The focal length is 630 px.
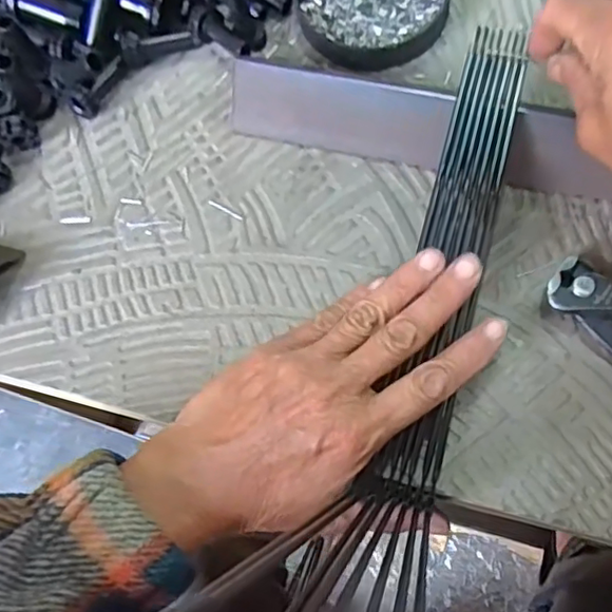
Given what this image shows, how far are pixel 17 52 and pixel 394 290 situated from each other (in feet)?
0.790

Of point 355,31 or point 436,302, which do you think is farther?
point 355,31

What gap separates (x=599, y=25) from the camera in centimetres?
24.8

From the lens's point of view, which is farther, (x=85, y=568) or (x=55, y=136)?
(x=55, y=136)

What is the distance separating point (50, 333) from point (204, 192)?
10.4cm

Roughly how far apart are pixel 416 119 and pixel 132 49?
15.7cm

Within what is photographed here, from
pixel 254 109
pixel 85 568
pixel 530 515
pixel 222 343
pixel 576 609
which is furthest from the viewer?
pixel 576 609

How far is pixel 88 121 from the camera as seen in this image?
0.371 m

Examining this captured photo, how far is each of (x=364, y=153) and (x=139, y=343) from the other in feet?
0.495

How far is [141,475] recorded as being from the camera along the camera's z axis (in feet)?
0.863

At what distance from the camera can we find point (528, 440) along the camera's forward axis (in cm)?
27.4

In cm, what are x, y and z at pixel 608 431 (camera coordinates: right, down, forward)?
(13.8, 5.7, 27.0)

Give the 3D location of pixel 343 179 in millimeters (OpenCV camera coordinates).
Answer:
(21, -63, 338)

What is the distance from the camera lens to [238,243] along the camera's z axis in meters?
0.333

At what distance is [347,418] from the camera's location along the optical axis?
0.259 m

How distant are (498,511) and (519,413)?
0.046 meters

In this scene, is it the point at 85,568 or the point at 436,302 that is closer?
the point at 85,568

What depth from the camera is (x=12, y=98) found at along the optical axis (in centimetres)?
36.2

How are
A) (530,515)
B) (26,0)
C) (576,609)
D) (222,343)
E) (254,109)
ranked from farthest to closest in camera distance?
(576,609), (26,0), (254,109), (222,343), (530,515)

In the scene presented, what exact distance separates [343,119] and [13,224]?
17.9cm

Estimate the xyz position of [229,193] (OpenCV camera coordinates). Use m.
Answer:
(-0.038, -0.056, 0.345)

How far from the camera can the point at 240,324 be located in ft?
1.033

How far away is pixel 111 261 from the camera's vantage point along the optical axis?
1.115 feet
